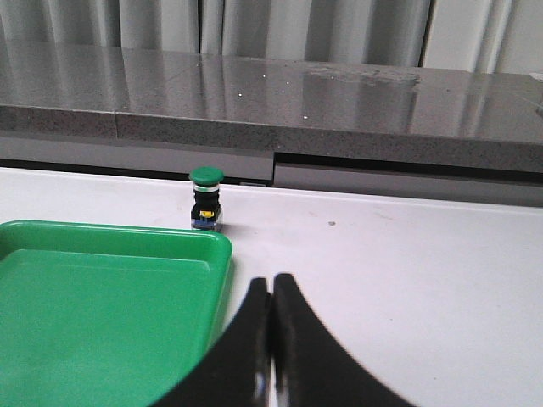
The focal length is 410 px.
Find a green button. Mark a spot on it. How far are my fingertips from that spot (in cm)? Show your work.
Where the fingertips would meet: pixel (277, 307), depth ≈ 11.7 cm
Green button: pixel (204, 175), depth ≈ 45.6 cm
Ahead = object depth - fingertip depth = 45.6 - 11.7 = 33.9 cm
Right of the fingertips ≈ -7.8 cm
Down from the fingertips ≈ -5.2 cm
Straight-line distance = √(ahead² + right² + down²) = √(33.9² + (-7.8)² + (-5.2)²) = 35.2 cm
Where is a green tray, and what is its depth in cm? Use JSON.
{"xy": [112, 309], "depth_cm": 37.5}
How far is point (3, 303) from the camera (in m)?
0.377
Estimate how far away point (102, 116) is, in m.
0.586
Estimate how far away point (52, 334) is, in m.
0.347
